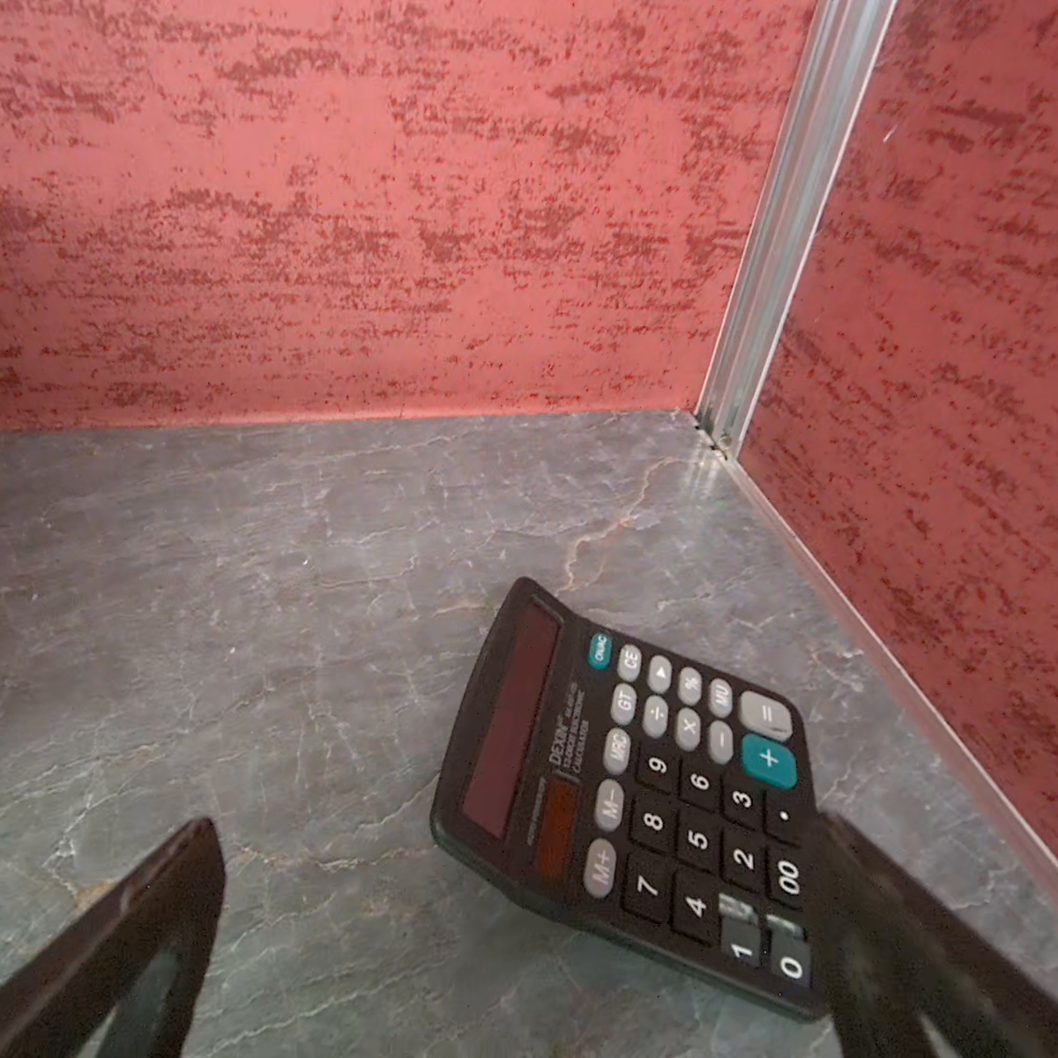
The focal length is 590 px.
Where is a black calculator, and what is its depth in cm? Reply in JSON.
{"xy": [628, 777], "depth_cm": 23.0}
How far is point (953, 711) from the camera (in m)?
0.342
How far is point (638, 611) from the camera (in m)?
0.324
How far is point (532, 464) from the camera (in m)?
0.421
